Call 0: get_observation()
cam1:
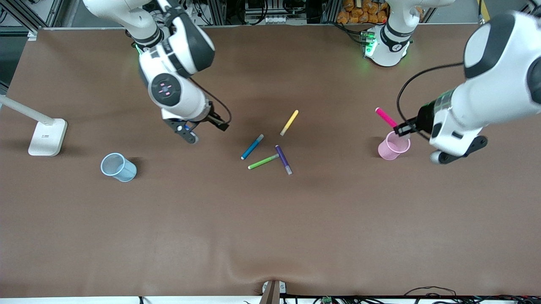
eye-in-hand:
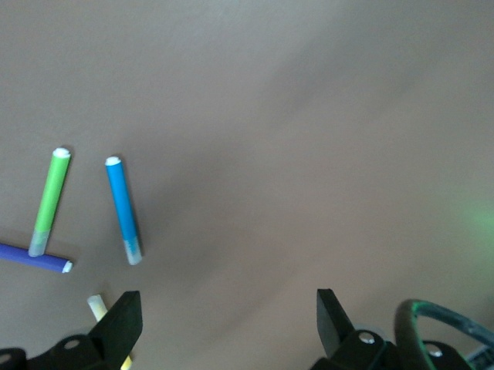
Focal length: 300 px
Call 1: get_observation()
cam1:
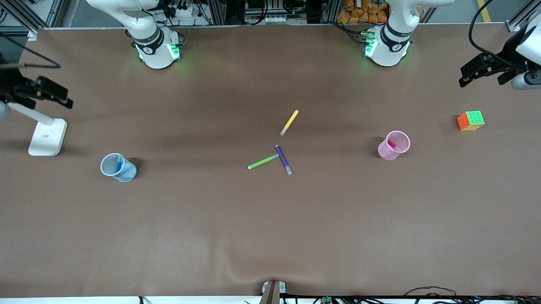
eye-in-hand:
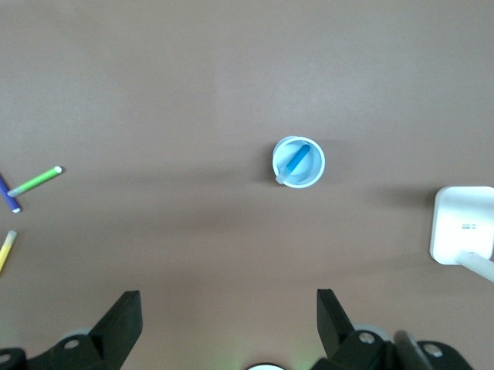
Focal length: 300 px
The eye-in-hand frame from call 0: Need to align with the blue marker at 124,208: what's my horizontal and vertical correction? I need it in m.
left: 0.126; up: 0.015

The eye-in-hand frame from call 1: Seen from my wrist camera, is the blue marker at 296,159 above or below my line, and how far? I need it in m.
up: 0.063

